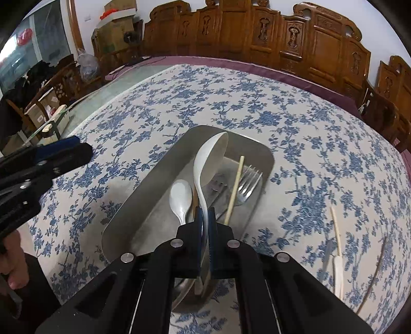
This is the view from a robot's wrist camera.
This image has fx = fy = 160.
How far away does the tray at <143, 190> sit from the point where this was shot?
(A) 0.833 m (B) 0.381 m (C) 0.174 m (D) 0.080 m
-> C
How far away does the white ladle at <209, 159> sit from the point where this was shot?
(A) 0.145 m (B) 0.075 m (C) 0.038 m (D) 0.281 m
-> A
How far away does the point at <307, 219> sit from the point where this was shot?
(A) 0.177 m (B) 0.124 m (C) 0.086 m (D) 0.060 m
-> A
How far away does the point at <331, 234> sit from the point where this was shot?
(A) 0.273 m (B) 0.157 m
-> B
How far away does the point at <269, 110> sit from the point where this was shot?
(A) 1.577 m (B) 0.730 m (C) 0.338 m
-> C
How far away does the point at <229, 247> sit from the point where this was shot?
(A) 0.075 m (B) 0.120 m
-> A
